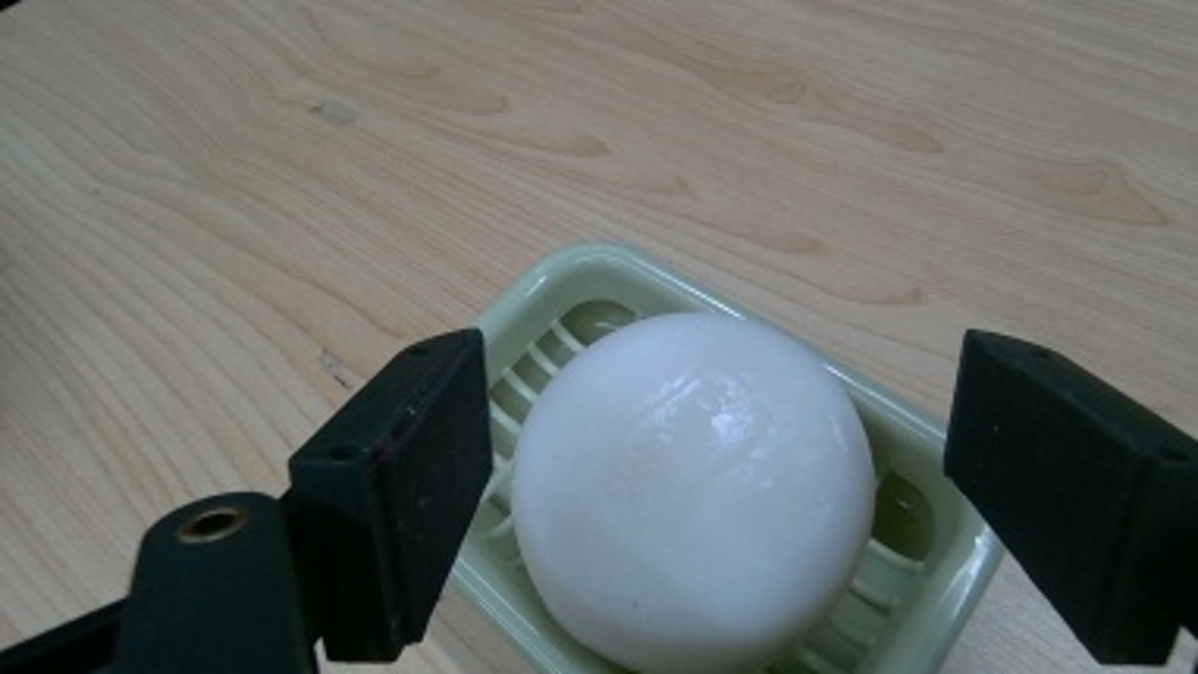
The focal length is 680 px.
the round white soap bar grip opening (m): 0.06
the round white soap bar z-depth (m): 0.12
